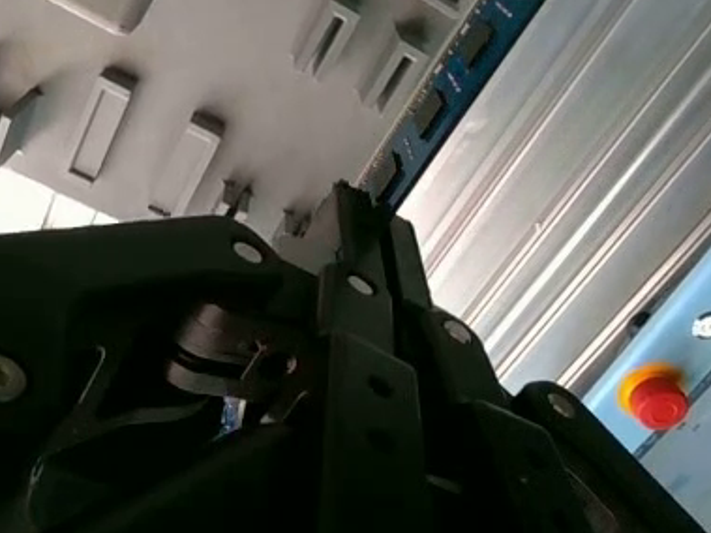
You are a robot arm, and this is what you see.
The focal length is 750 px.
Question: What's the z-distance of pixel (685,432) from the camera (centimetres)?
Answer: 45.4 cm

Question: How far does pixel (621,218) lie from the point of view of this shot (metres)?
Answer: 0.417 m

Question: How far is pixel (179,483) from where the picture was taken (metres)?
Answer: 0.075 m

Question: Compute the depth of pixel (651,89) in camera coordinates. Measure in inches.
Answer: 15.1 in

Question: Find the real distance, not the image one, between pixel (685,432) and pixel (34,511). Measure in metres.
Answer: 0.450 m

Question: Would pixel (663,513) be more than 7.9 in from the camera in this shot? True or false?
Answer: False

